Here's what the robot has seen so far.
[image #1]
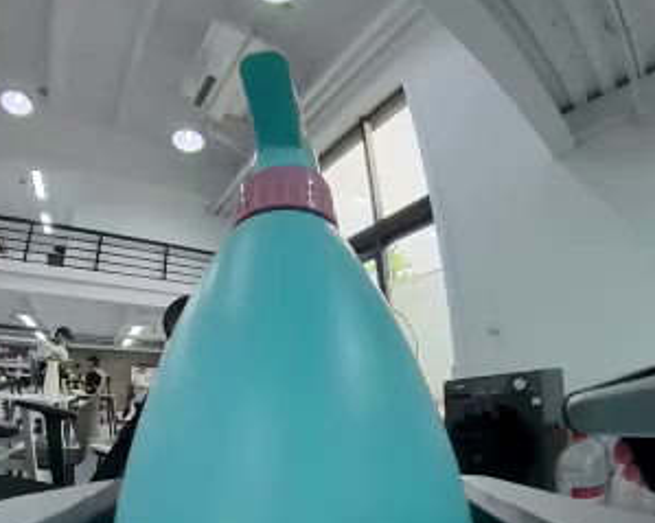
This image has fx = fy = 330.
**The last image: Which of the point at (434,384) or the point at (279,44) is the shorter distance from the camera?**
The point at (434,384).

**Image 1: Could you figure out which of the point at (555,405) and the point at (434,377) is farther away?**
The point at (434,377).

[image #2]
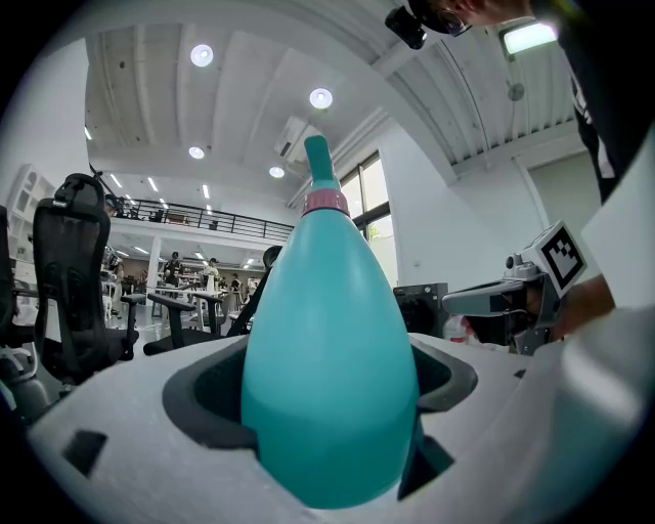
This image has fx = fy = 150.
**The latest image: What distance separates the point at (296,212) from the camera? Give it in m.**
Roughly 6.00 metres.

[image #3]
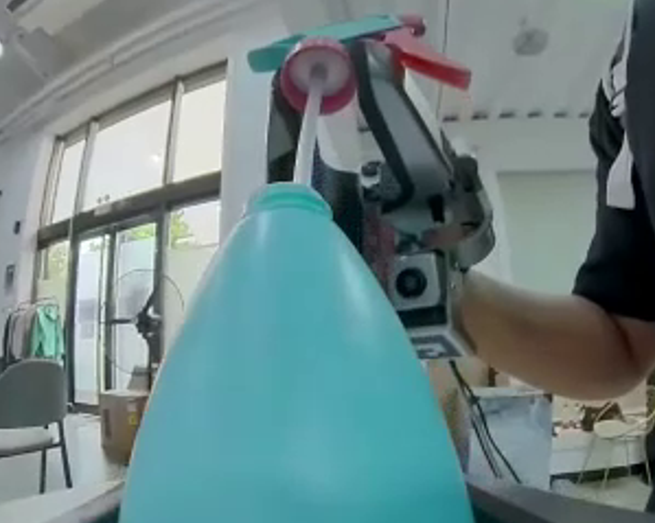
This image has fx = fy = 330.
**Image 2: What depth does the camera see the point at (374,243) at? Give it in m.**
Roughly 3.04 metres.

